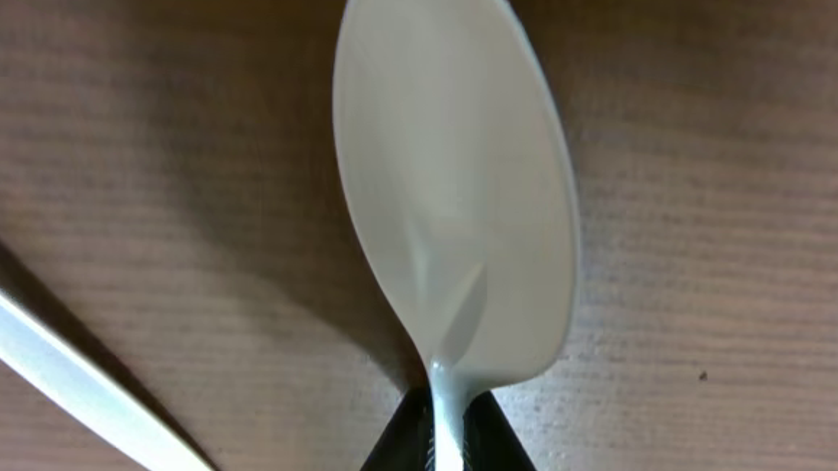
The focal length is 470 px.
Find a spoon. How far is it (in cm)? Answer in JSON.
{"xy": [455, 167], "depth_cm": 6.4}
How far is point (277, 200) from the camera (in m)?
0.073
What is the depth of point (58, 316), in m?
0.084
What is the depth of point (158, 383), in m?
0.095
